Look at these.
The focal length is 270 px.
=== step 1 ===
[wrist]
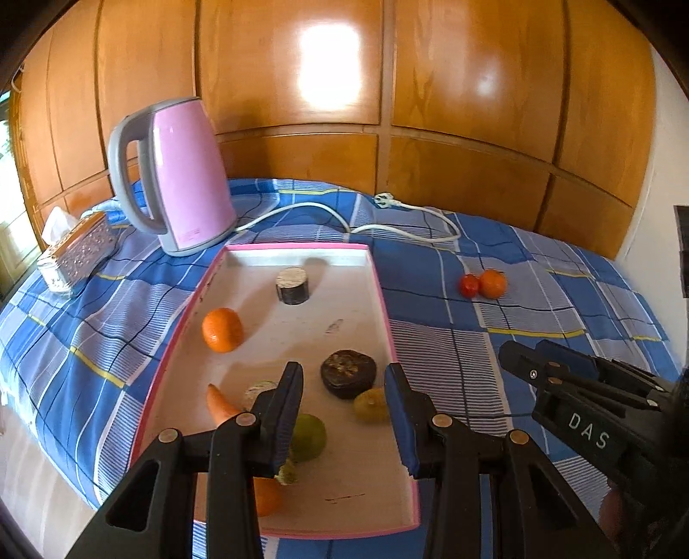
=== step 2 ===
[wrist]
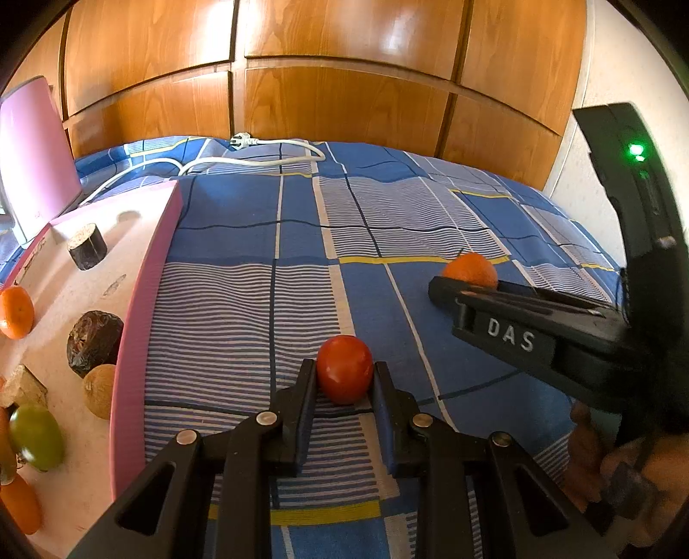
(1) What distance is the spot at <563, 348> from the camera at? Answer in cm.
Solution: approximately 5.4 cm
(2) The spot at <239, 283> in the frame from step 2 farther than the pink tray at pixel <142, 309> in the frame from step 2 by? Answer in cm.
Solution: approximately 5.0 cm
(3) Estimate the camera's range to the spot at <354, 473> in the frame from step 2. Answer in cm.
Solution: approximately 8.7 cm
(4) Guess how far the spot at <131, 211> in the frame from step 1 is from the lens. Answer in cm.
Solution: approximately 24.2 cm
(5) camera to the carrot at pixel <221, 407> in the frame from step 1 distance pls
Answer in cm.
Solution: approximately 15.8 cm
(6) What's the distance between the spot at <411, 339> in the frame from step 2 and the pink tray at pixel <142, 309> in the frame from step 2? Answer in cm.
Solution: approximately 14.5 cm
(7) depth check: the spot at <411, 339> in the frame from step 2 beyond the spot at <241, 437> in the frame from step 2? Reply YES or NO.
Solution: YES
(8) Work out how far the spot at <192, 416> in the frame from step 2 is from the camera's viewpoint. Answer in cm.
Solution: approximately 9.3 cm
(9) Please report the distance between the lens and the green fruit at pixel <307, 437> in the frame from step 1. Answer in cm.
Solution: approximately 14.5 cm
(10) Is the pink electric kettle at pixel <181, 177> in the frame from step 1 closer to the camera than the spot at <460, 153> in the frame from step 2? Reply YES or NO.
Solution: YES
